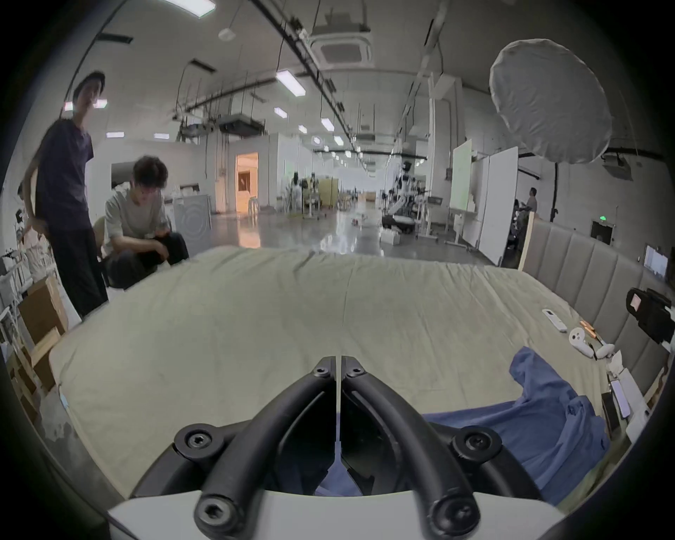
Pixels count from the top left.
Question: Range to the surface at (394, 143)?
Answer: Around 6069 mm.

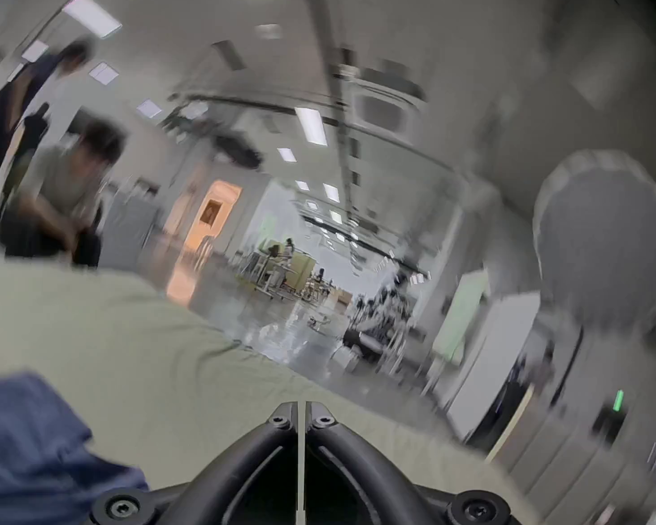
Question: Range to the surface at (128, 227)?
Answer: Around 1979 mm.

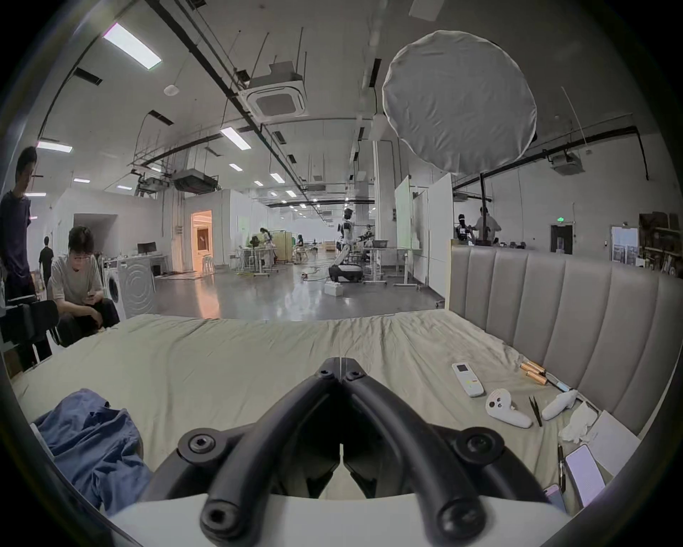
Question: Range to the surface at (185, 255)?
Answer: Around 5913 mm.

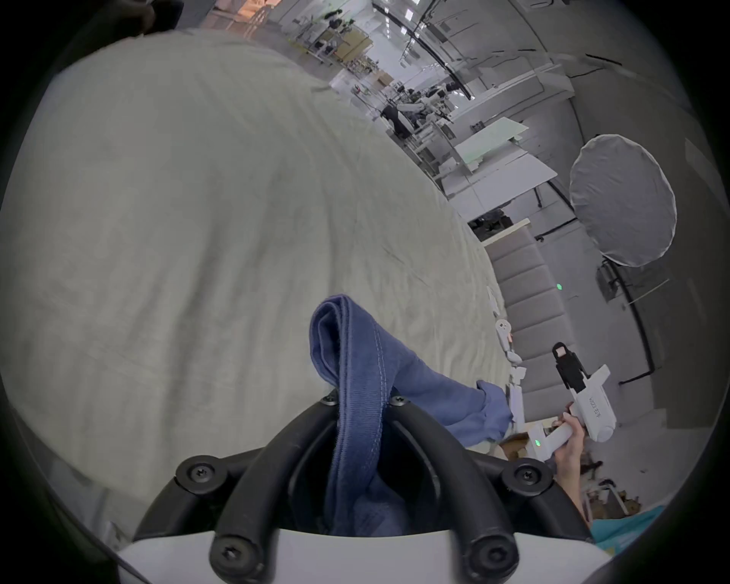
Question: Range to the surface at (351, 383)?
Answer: Around 89 mm.

